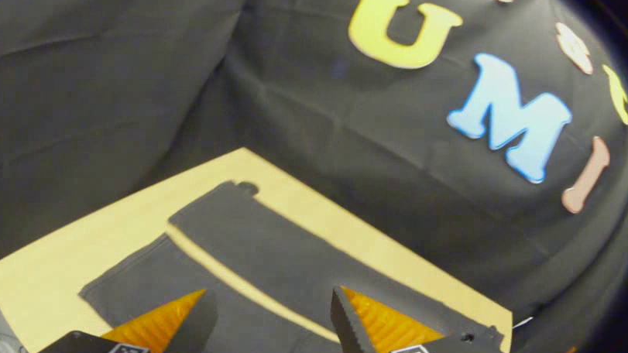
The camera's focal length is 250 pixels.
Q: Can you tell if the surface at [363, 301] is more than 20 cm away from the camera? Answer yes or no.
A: No
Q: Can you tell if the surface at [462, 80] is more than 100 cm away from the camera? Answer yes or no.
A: No
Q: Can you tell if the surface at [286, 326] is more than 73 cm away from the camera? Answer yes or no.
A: No
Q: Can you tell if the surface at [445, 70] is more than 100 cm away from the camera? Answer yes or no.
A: No
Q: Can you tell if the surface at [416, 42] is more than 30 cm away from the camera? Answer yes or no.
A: Yes
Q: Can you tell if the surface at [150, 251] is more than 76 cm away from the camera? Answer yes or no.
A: No
